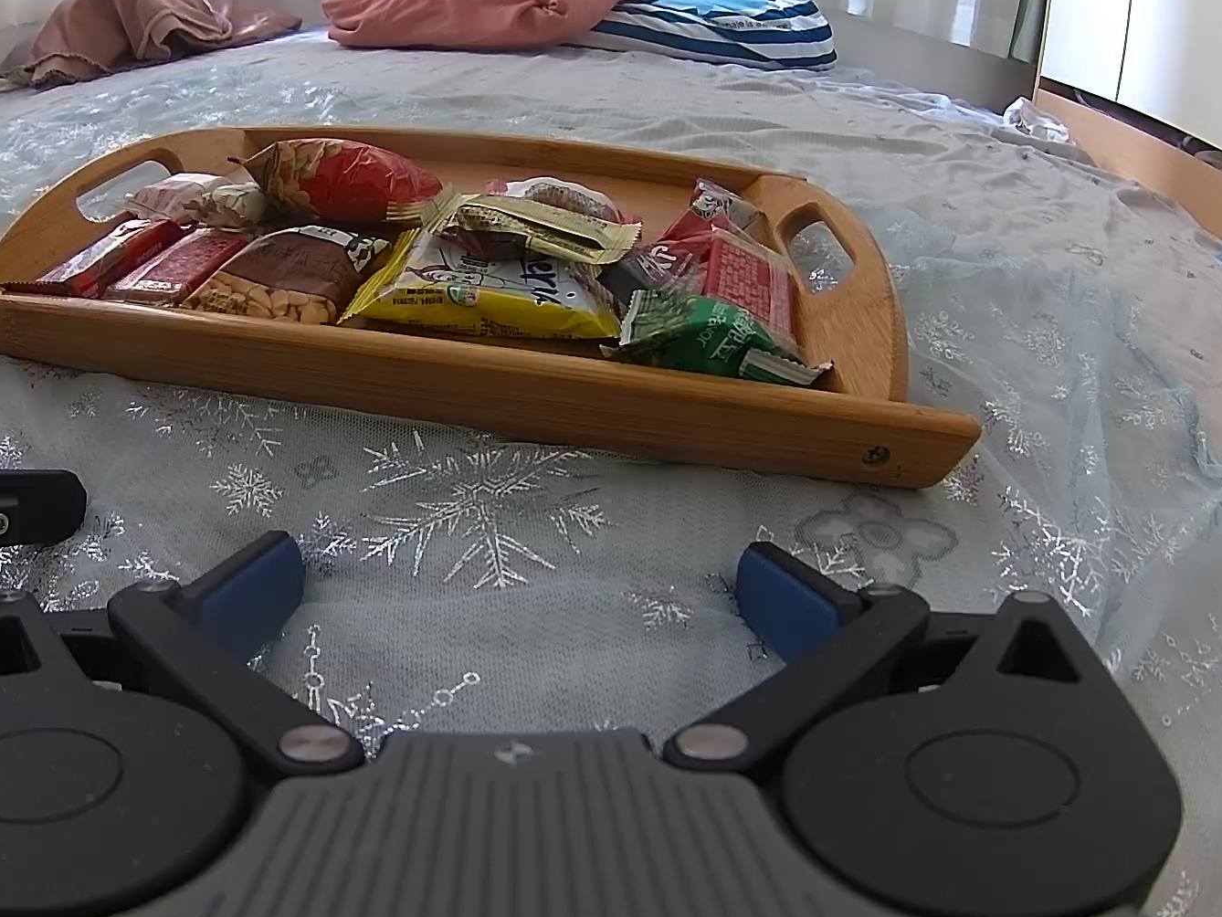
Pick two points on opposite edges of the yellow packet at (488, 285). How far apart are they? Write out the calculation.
True span: about 7.9 cm
Edges: (372, 275), (609, 297)
Apparent span = sqrt((609 - 372)^2 + (297 - 275)^2) = 238 px
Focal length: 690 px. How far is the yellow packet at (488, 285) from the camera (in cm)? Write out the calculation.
Distance = focal length * true span / apparent span = 690 * 7.9 / 238 = 22.9 cm
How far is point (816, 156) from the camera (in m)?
0.518
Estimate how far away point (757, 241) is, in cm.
29.9
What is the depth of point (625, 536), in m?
0.156
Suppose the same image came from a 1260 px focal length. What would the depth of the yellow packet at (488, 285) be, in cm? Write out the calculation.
Distance = focal length * true span / apparent span = 1260 * 7.9 / 238 = 41.8 cm
